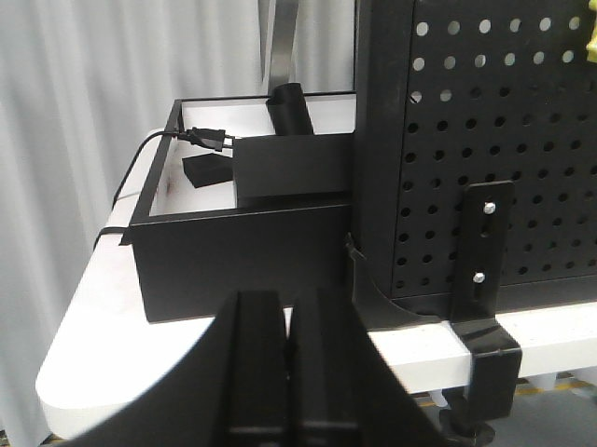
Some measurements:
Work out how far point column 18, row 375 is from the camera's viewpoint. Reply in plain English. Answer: The camera depth at point column 18, row 375 is 109.0cm.
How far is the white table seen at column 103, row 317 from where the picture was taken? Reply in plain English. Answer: From where the picture was taken, the white table seen at column 103, row 317 is about 30.7cm away.
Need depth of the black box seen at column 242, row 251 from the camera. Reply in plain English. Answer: Relative to the camera, the black box seen at column 242, row 251 sits at a depth of 28.6cm.
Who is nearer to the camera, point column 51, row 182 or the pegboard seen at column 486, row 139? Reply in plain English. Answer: Between the pegboard seen at column 486, row 139 and point column 51, row 182, the nearer to the camera turns out to be the pegboard seen at column 486, row 139.
